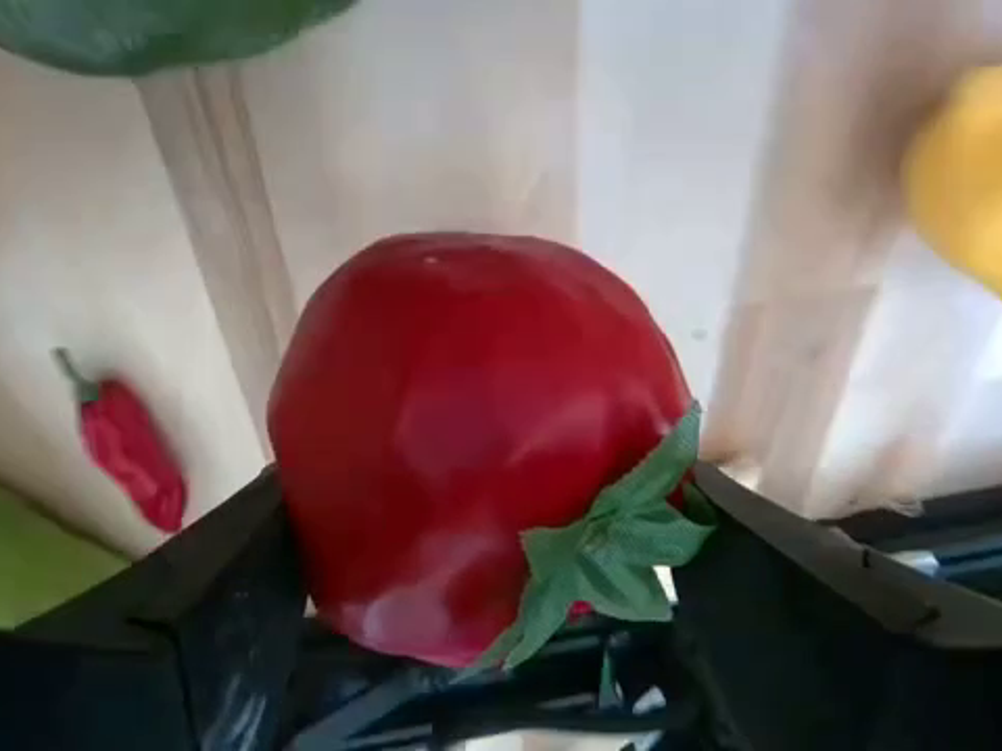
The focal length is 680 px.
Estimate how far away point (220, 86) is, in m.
0.132
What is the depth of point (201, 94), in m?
0.133
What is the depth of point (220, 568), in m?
0.070
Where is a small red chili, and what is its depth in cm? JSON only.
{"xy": [130, 449], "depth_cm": 17.3}
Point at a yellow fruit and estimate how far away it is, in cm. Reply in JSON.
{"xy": [1000, 178], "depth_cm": 13.1}
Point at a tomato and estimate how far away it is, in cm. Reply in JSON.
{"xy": [468, 439], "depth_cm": 7.6}
